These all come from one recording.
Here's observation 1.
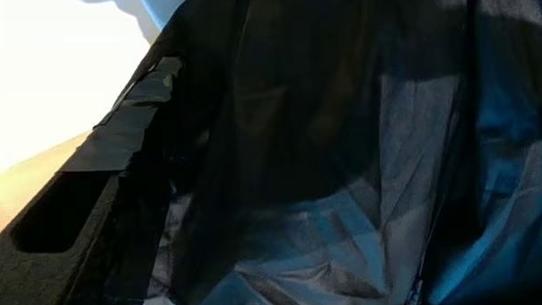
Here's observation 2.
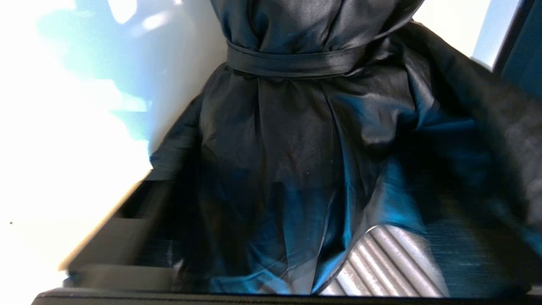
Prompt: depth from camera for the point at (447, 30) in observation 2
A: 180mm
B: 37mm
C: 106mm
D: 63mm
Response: A: 180mm

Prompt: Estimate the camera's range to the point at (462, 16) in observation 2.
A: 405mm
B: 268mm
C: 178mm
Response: C: 178mm

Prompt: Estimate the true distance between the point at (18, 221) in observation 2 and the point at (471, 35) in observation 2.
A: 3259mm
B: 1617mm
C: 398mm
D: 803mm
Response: C: 398mm

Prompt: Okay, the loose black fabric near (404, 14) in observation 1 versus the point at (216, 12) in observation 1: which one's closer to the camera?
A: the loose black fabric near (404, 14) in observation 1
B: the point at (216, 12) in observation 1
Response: A: the loose black fabric near (404, 14) in observation 1

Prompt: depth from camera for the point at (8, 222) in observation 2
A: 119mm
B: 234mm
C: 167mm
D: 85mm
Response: B: 234mm

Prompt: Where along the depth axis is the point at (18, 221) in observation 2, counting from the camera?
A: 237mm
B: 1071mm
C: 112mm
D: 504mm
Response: A: 237mm

